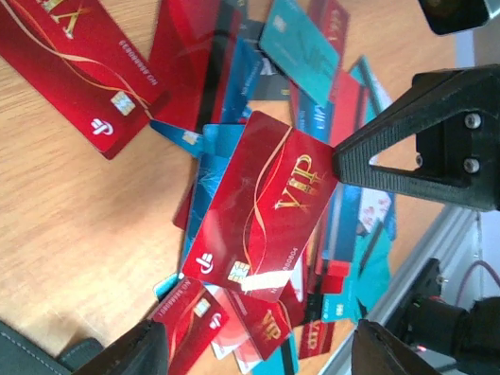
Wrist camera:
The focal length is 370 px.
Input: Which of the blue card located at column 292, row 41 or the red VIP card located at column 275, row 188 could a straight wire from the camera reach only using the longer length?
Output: the blue card
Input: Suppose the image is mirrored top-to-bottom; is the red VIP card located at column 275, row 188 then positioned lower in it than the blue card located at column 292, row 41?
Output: no
